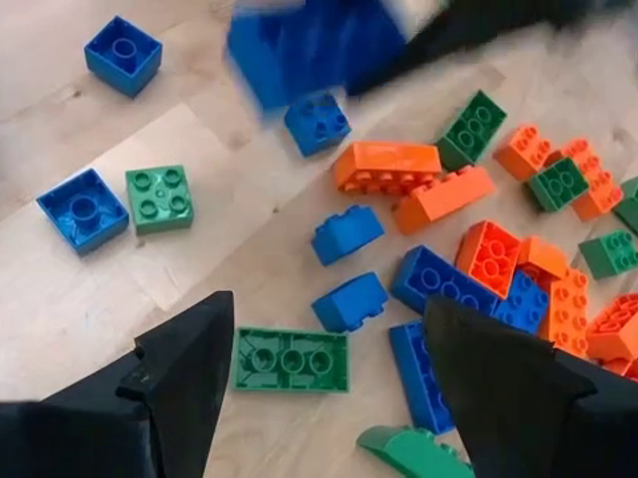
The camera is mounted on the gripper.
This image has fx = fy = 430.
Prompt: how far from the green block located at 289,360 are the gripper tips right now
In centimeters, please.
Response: approximately 13.7 cm

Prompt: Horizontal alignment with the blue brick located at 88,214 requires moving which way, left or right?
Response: left

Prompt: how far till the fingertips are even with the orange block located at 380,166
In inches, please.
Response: approximately 7.1 in

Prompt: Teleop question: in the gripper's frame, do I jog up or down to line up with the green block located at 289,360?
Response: down

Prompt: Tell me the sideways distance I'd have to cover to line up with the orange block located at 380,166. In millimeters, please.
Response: right 48 mm

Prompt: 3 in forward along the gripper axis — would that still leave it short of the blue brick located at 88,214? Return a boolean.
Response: true

